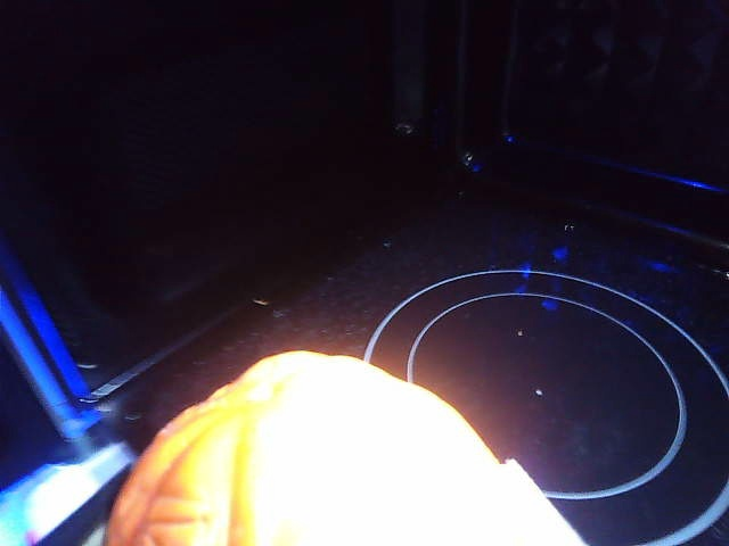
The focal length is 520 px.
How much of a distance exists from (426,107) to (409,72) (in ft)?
0.10

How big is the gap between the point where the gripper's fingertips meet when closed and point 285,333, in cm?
17.3

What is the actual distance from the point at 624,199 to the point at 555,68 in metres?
0.10

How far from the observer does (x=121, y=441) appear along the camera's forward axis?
0.735 ft

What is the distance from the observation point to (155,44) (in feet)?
0.70

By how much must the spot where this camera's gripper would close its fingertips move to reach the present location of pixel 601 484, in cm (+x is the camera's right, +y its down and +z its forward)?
(9.2, 4.0, 9.2)

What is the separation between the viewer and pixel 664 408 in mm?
213

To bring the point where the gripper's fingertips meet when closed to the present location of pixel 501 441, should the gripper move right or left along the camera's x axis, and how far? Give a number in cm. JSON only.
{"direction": "right", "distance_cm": 6.1}

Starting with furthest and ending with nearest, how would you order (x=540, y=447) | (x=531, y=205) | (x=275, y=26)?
1. (x=531, y=205)
2. (x=275, y=26)
3. (x=540, y=447)

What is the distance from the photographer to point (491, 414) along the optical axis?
217mm

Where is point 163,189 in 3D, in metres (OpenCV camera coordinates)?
(-0.093, -0.037, 0.234)

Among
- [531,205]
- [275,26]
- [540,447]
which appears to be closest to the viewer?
[540,447]

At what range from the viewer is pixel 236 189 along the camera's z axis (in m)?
0.27

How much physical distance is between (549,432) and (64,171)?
0.21 m

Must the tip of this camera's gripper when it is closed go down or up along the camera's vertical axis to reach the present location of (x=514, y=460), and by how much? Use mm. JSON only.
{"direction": "down", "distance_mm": 35}

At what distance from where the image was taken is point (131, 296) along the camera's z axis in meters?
0.24

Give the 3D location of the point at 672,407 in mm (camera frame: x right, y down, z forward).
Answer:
(124, 56, 213)

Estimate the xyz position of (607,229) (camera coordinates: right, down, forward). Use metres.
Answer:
(0.149, -0.027, 0.328)

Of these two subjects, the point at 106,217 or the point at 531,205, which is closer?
the point at 106,217

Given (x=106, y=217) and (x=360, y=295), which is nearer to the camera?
(x=106, y=217)

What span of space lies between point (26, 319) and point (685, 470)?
256mm

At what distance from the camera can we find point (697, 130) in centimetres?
31.4

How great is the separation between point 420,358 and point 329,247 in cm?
10.9

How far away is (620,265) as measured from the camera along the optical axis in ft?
0.97

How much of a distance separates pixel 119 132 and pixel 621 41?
0.958 feet

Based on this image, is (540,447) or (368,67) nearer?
(540,447)

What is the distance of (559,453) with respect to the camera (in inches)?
7.85
